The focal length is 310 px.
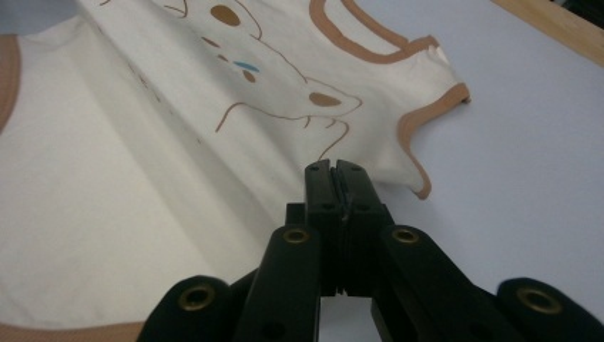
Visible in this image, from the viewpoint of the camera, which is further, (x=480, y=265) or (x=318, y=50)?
(x=318, y=50)

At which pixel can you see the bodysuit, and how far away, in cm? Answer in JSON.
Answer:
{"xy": [235, 91], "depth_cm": 16.8}

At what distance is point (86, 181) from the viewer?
0.186 meters

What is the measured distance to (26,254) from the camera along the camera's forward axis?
0.164 m

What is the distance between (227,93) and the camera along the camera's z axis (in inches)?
6.46

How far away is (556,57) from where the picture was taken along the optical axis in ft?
0.903

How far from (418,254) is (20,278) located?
19.6 cm

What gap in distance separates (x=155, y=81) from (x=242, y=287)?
0.142m

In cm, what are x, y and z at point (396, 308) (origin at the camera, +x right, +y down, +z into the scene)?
(2.0, 2.9, 6.4)

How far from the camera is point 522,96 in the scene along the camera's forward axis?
0.816 feet

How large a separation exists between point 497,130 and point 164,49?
23.3cm

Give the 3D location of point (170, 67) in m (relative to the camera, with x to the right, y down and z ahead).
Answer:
(-0.072, -0.057, 0.170)

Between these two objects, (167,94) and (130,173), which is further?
(130,173)

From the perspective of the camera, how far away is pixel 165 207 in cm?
18.2

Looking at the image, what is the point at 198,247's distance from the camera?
17.2cm

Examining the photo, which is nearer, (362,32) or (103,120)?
(103,120)

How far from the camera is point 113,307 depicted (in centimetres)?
15.6

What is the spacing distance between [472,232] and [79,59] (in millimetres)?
301
